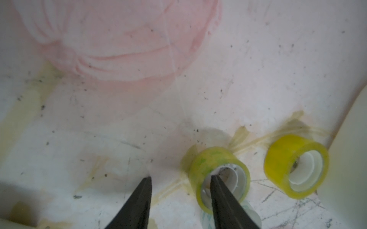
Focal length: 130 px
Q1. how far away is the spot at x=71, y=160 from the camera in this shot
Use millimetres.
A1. Approximately 83 millimetres

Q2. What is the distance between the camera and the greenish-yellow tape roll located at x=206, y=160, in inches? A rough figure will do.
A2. Approximately 4 inches

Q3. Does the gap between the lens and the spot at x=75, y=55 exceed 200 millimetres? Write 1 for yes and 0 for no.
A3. 0

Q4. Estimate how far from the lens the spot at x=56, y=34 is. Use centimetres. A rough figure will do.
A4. Approximately 7 centimetres

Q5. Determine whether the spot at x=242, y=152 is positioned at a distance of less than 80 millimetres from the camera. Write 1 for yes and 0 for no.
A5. 0

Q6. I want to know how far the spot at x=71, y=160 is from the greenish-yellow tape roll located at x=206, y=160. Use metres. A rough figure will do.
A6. Approximately 0.09 metres

